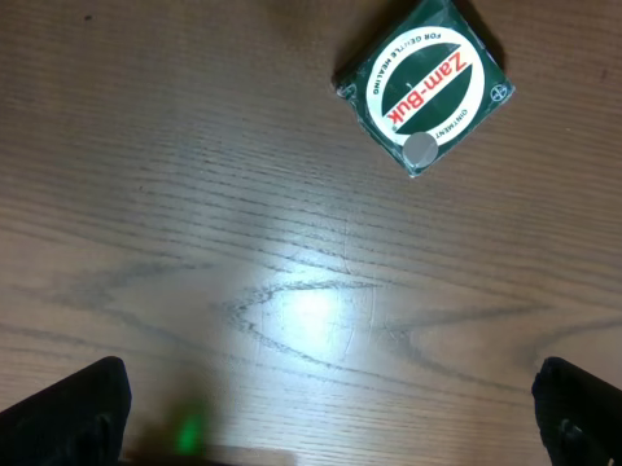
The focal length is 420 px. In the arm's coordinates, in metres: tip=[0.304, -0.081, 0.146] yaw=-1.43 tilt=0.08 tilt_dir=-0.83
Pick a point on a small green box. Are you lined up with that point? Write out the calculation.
Small green box: pixel (424, 89)
Spot straight below the gripper: (310, 181)
Gap right in the picture: about 0.053 m
Gap up in the picture: about 0.052 m
Picture right, in the arm's axes = (cos(yaw), sin(yaw)) = (cos(-1.43), sin(-1.43)) = (0.140, -0.990)
Picture up, in the arm's axes = (-sin(yaw), cos(yaw)) = (0.990, 0.140)
Move = gap right * picture right + gap up * picture up = 0.053 * (0.140, -0.990) + 0.052 * (0.990, 0.140) = (0.059, -0.045) m
New position = tip + move = (0.304, -0.081) + (0.059, -0.045) = (0.363, -0.126) m
Distance to move = sqrt(0.059^2 + (-0.045)^2) = 0.074 m
Lined up (within 0.02 m)? 0.074 >= 0.02, so no
